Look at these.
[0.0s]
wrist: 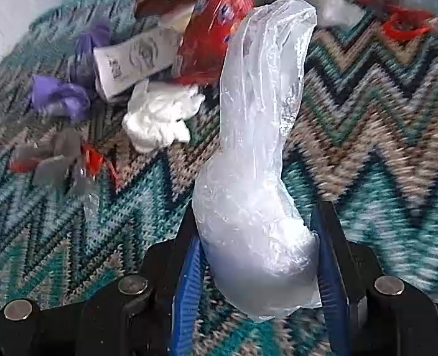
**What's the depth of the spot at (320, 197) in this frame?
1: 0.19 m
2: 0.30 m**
1

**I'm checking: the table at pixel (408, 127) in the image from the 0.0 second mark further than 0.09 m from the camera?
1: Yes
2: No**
1

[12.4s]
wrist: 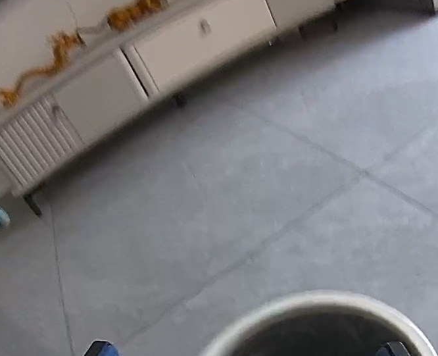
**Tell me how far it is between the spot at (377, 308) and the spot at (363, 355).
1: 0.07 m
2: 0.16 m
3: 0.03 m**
1

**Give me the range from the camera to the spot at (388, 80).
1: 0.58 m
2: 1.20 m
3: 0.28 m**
2

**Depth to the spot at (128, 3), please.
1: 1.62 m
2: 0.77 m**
1

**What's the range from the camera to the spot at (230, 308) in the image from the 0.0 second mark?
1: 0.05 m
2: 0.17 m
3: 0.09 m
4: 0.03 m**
2

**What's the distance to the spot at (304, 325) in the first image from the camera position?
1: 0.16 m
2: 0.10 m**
1

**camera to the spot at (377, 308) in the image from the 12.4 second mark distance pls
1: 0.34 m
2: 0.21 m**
1

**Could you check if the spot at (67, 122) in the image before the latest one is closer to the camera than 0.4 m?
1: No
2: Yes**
2

